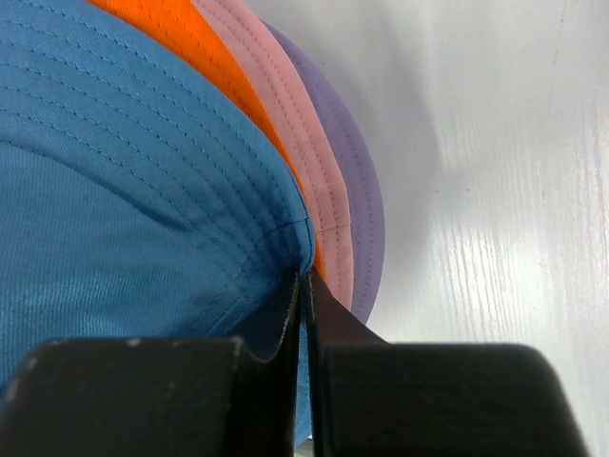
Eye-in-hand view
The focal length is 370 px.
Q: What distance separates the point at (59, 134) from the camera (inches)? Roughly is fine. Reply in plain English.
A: From where the picture was taken, the point at (59, 134) is about 5 in away.
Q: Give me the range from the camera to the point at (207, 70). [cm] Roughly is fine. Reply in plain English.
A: In camera coordinates, the point at (207, 70) has a depth of 13 cm.
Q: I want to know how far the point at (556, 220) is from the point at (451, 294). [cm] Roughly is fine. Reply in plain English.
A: The straight-line distance between the point at (556, 220) and the point at (451, 294) is 8 cm.
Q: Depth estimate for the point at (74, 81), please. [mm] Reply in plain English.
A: The distance between the lens and the point at (74, 81) is 122 mm.
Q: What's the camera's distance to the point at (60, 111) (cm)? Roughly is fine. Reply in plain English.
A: The point at (60, 111) appears at a camera distance of 12 cm.
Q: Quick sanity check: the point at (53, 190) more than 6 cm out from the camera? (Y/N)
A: Y
